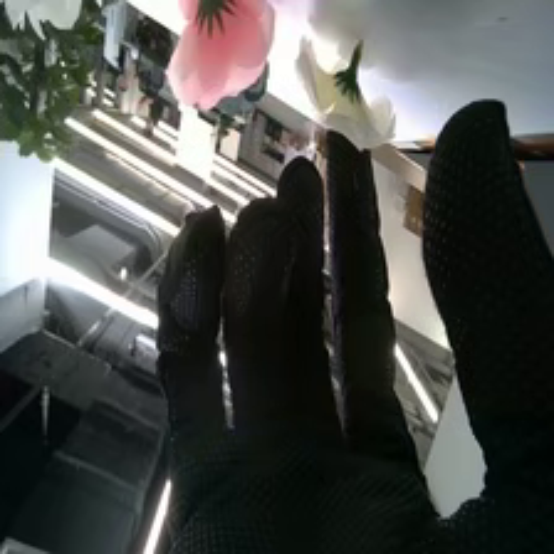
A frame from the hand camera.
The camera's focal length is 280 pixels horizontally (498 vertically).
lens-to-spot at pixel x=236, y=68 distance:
0.12 m
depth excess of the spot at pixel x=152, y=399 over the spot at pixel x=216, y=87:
3.23 m
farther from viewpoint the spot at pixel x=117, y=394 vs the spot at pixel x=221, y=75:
The spot at pixel x=117, y=394
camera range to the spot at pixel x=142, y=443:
2.96 m
